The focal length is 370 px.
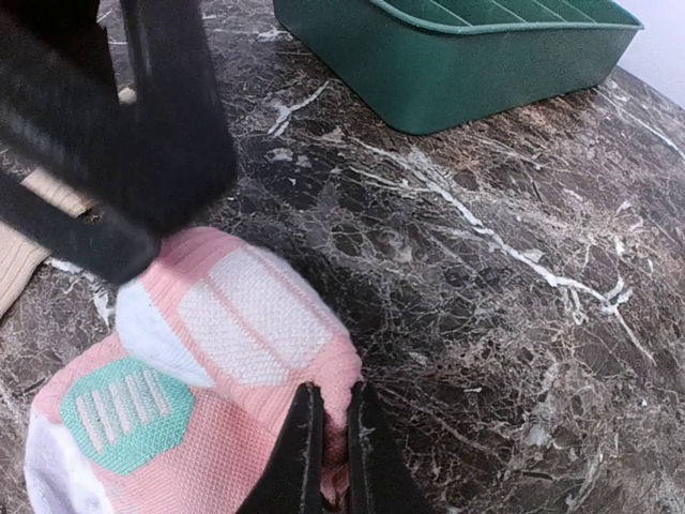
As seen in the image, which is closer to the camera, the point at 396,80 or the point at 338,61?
the point at 396,80

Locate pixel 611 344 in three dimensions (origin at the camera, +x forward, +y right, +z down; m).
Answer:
(0.157, 0.153, 0.049)

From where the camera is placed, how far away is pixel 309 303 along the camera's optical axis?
9.7cm

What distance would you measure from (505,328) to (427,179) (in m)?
0.095

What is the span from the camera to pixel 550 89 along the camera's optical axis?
23.9 cm

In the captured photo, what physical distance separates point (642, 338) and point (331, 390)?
19.9 centimetres

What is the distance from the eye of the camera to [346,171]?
20.6cm

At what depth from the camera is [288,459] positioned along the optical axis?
0.061 meters

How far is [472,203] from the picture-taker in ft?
0.651

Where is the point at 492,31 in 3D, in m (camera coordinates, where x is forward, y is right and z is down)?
(0.149, 0.080, -0.112)

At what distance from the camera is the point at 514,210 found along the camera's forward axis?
19.7 cm

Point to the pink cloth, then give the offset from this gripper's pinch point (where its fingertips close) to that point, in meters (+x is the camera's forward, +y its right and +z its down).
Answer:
(214, 396), offset (0.004, -0.035, -0.010)

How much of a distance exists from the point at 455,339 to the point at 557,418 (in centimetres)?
6.6

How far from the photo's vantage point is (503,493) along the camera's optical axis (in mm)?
124

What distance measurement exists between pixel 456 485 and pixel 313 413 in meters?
0.099

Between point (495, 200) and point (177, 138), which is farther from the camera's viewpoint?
point (495, 200)

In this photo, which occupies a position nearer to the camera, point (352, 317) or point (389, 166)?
point (352, 317)

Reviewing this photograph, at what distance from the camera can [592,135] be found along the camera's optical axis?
0.243 m
